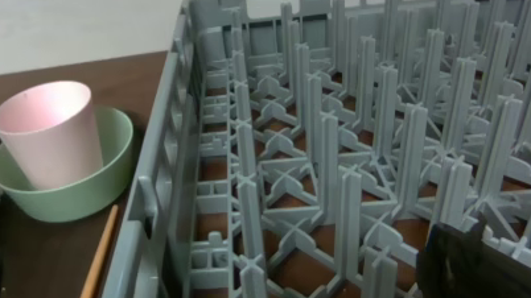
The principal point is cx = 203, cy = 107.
Input: Please determine the vector pointing from the gripper's fingertips to the pink cup, with components in cm along the camera axes (x forward, y right, z up).
Output: (21.3, -10.1, 0.8)
